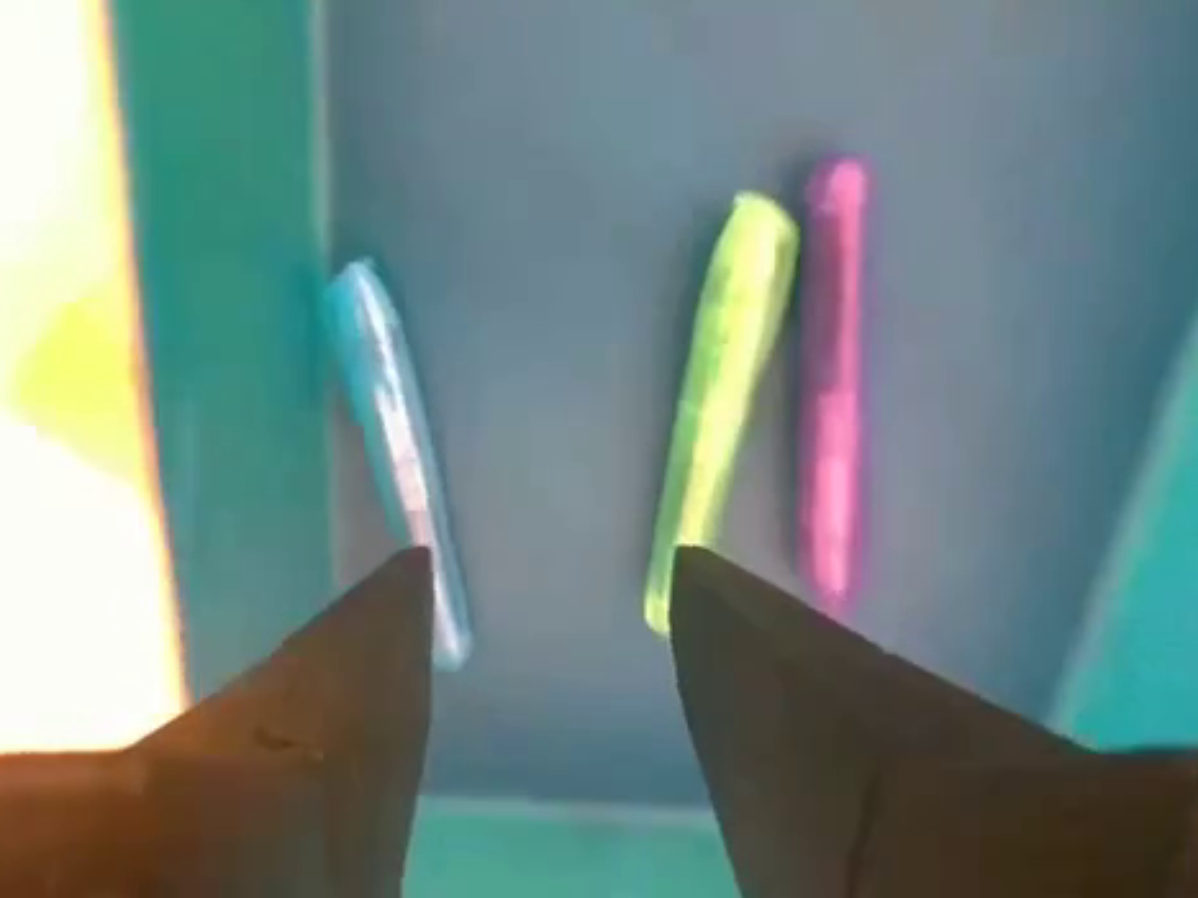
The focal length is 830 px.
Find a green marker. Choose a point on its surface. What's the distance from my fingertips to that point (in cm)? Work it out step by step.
Where the fingertips would meet: at (560, 582), depth ≈ 10.9 cm
Green marker: at (722, 396), depth ≈ 15.5 cm
Ahead = object depth − fingertip depth = 15.5 − 10.9 = 4.6 cm
Right of the fingertips ≈ 3.5 cm
Down from the fingertips ≈ -2.7 cm
Straight-line distance = √(ahead² + right² + down²) = √(4.6² + 3.5² + (-2.7)²) = 6.4 cm
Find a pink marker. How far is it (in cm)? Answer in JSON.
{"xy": [837, 360], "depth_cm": 15.6}
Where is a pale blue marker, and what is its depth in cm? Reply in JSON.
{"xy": [391, 450], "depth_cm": 16.6}
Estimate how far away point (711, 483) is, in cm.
16.1
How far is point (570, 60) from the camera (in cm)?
14.4
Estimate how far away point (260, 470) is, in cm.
14.3
